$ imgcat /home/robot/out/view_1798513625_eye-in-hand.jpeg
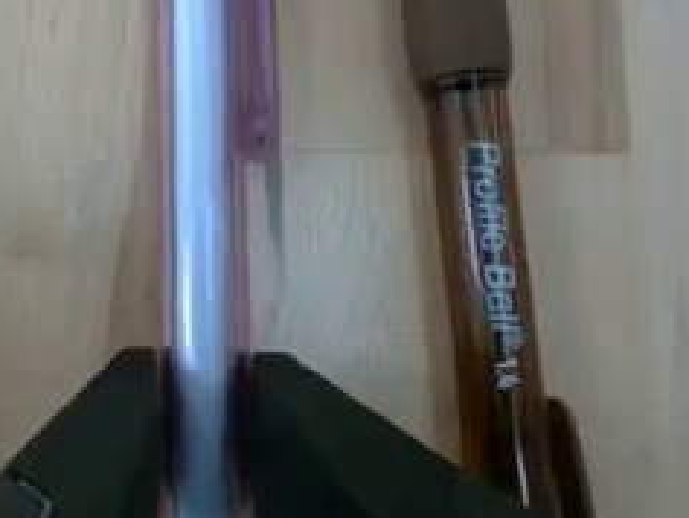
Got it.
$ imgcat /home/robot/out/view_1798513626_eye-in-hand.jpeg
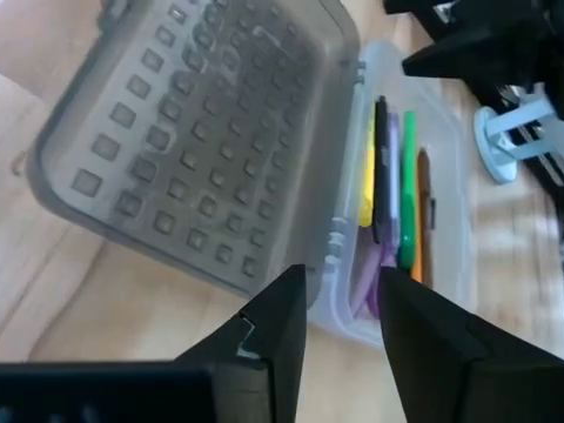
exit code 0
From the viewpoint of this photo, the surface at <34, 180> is 6.0 inches away.
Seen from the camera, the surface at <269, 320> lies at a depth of 2.8 inches.
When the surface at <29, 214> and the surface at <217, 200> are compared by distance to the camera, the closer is the surface at <29, 214>.
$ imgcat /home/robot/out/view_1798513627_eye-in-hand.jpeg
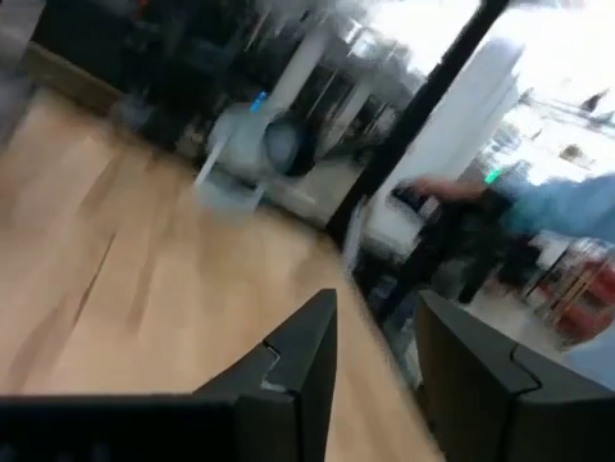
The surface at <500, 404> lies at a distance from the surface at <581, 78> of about 142.4 inches.
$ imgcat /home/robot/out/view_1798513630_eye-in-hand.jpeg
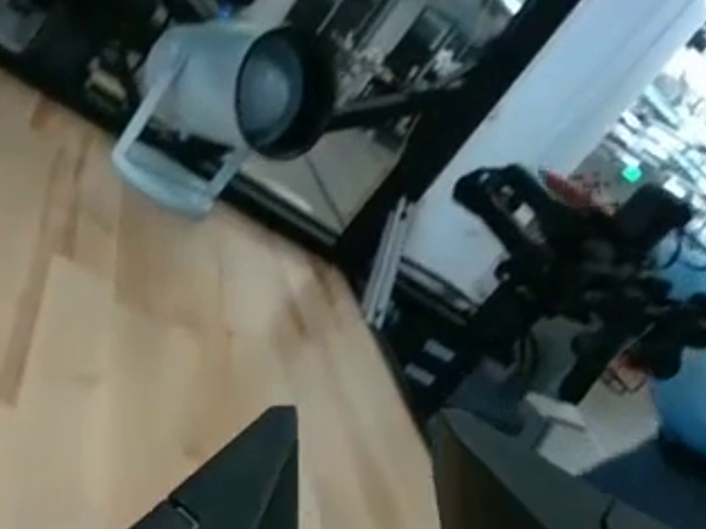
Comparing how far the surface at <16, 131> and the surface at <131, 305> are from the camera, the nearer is the surface at <131, 305>.
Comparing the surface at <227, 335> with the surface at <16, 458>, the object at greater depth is the surface at <227, 335>.
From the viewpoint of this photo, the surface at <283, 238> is 28.0 inches away.
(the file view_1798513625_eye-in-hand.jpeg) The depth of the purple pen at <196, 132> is 4.0 inches.
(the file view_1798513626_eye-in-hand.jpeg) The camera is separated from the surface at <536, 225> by 20.8 inches.
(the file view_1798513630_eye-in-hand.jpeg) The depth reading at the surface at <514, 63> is 29.2 inches.
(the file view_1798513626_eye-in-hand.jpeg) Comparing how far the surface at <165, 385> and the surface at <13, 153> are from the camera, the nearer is the surface at <165, 385>.
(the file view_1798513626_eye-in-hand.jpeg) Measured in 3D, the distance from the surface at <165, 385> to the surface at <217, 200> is 6.6 inches.
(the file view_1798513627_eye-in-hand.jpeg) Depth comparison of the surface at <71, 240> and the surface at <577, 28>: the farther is the surface at <577, 28>.
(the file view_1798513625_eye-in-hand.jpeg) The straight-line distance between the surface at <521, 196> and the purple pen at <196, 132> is 1.6 inches.
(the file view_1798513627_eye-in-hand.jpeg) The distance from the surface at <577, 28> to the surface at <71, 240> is 138.0 inches.
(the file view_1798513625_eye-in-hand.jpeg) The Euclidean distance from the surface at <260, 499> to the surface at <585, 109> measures 2.4 inches.
